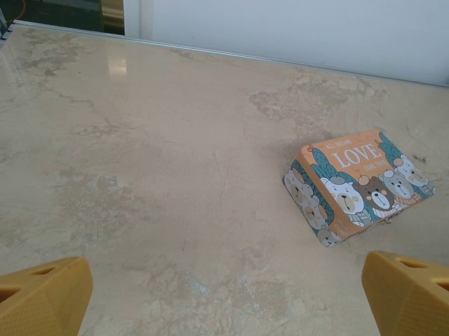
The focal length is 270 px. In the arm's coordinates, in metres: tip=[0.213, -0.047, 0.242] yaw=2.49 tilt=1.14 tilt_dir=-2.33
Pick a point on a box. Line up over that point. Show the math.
Box: pixel (358, 185)
Spot straight below the gripper: below the picture
Error right in the picture: about 0.217 m
Error up in the picture: about 0.173 m
Picture right, in the arm's axes = (cos(yaw), sin(yaw)) = (cos(2.49), sin(2.49)) = (-0.795, 0.606)
Picture up, in the arm's axes = (-sin(yaw), cos(yaw)) = (-0.606, -0.795)
Move = error right * picture right + error up * picture up = 0.217 * (-0.795, 0.606) + 0.173 * (-0.606, -0.795) = (-0.277, -0.006) m
Goal = tip + move = (0.213, -0.047) + (-0.277, -0.006) = (-0.064, -0.053) m
Distance to move = sqrt((-0.277)^2 + (-0.006)^2) = 0.277 m
Lined up before moving (within 0.02 m)? 0.277 >= 0.02, so no
